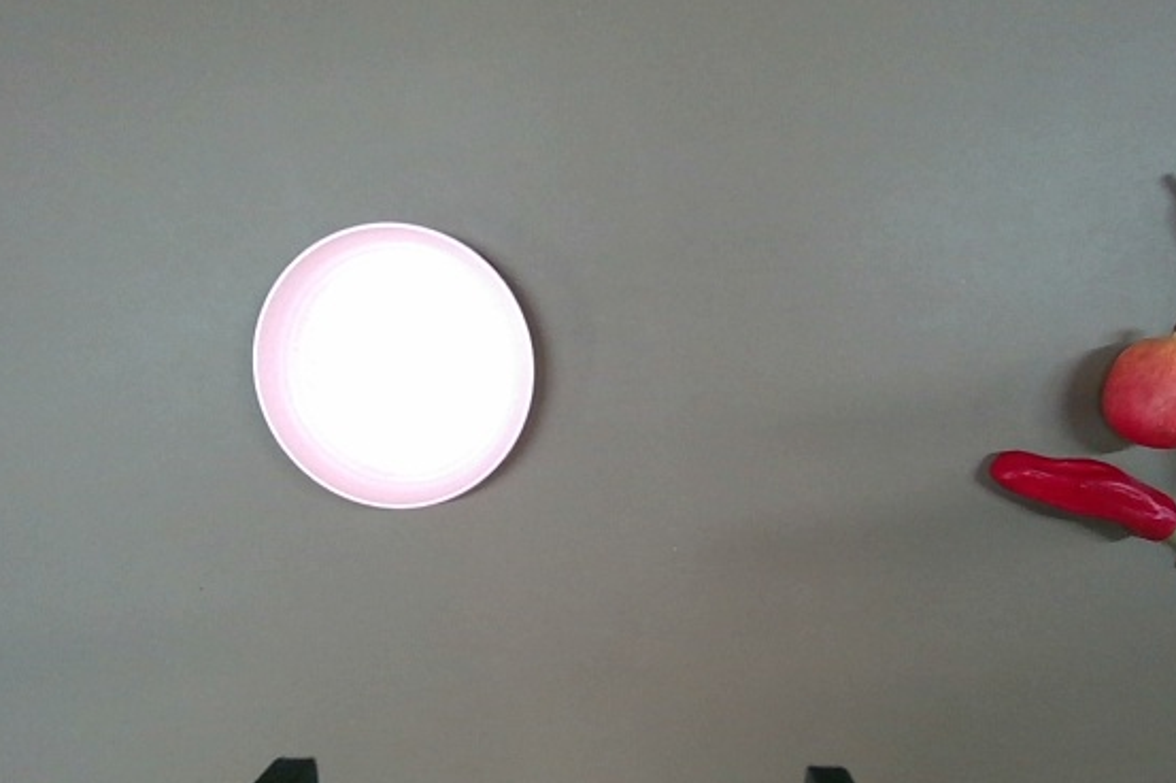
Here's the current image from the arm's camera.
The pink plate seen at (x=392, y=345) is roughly 0.197 m across.
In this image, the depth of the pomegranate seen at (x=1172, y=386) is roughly 0.535 m.
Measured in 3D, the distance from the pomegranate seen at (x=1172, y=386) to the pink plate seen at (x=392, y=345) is 0.530 m.
